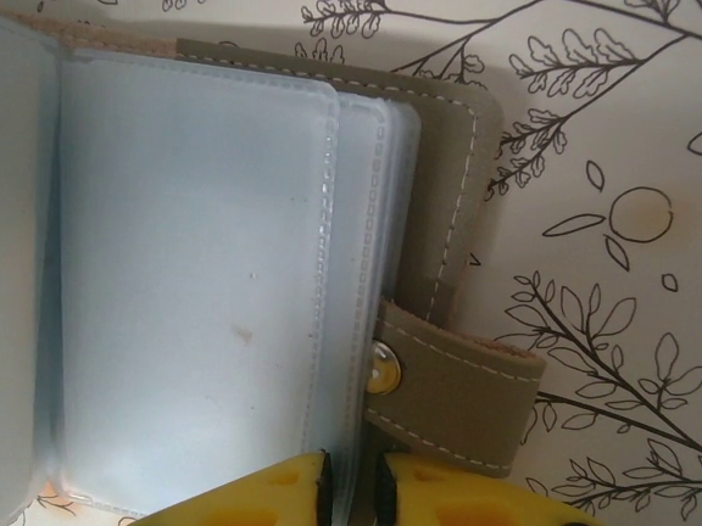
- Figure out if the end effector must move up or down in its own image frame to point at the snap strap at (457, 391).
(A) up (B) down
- A
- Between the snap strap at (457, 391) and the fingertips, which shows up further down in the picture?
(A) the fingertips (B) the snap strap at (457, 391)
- A
